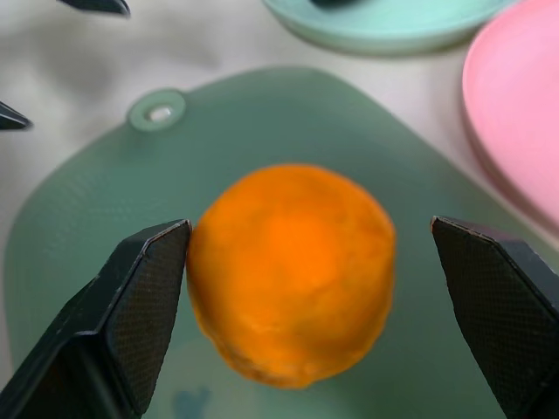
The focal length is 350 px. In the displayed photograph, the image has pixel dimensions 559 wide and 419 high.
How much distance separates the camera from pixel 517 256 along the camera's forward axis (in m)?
0.07

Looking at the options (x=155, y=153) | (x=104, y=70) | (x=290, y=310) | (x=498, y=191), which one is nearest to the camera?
(x=290, y=310)

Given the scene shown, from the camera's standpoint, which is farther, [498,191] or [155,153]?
[155,153]

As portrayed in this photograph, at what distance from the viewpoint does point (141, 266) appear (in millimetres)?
68

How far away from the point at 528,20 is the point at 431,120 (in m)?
0.09

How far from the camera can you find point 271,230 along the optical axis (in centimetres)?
8.8

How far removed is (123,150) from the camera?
19.7 centimetres

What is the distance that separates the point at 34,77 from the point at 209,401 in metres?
0.26

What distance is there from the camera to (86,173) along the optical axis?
0.631ft

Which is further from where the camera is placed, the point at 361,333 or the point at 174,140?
the point at 174,140

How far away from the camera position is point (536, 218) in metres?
0.15

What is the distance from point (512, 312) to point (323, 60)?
193 millimetres

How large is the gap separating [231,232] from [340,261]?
0.03 meters

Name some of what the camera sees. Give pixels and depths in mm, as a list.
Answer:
- pudding [292,270]: 82 mm

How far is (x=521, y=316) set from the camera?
2.47 inches

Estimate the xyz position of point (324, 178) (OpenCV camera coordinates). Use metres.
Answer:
(0.014, -0.009, 0.096)

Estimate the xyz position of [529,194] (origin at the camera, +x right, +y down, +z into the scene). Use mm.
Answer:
(113, -7, 151)

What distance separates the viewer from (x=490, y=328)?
0.234 ft
